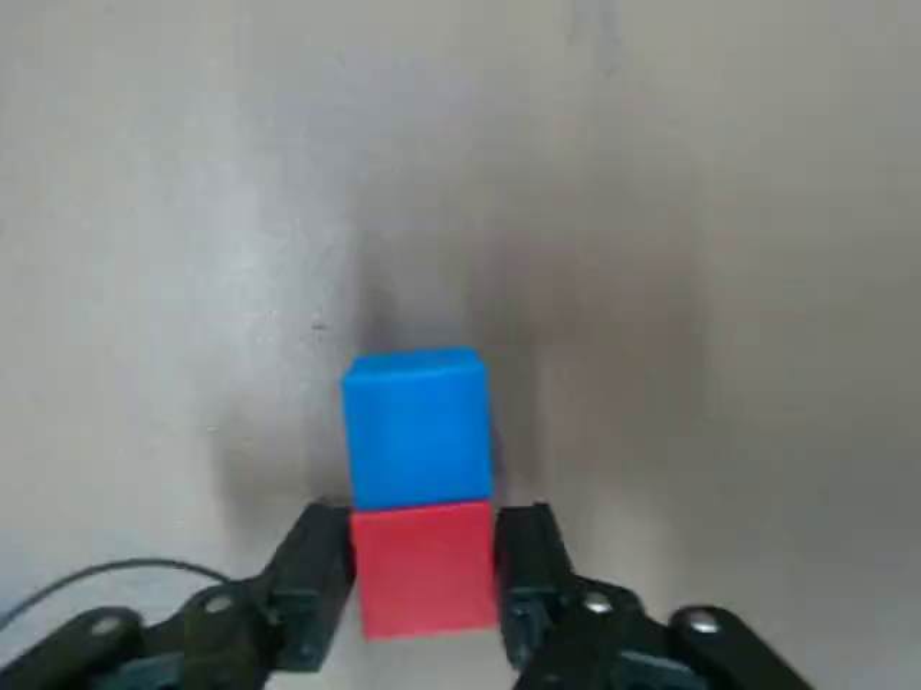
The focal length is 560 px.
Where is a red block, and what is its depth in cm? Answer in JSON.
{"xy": [423, 559], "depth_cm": 13.1}
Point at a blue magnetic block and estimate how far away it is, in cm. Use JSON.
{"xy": [418, 406], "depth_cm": 13.4}
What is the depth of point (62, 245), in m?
0.155
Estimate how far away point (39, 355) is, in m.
0.159
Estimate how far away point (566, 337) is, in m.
0.171
